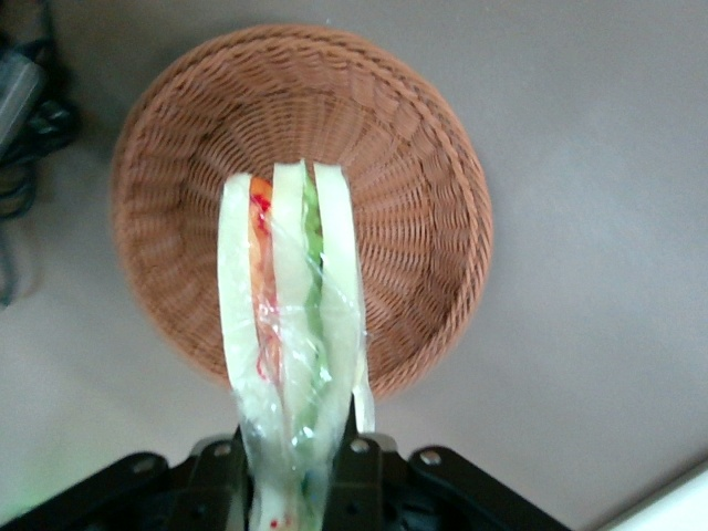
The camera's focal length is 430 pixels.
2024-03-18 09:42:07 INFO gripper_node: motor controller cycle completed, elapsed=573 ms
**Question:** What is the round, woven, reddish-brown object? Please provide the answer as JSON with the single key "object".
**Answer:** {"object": "wicker basket"}

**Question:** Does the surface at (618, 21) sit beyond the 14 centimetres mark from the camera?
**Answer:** yep

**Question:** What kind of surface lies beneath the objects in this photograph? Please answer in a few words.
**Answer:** A plain, light grey surface.

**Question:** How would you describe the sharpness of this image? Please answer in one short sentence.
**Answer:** The image is somewhat soft and slightly blurred.

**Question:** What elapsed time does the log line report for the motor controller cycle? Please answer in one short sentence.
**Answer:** The log line reports an elapsed time of 573 ms.

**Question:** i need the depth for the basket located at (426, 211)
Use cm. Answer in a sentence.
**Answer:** The basket located at (426, 211) sits 34.4 centimetres from the camera.

